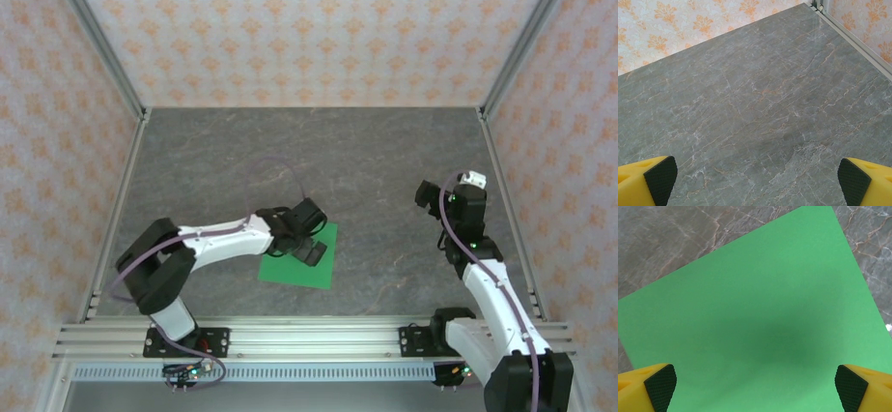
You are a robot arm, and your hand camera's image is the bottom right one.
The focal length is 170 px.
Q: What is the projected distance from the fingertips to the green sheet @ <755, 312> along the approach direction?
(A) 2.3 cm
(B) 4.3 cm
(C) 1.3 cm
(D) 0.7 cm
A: B
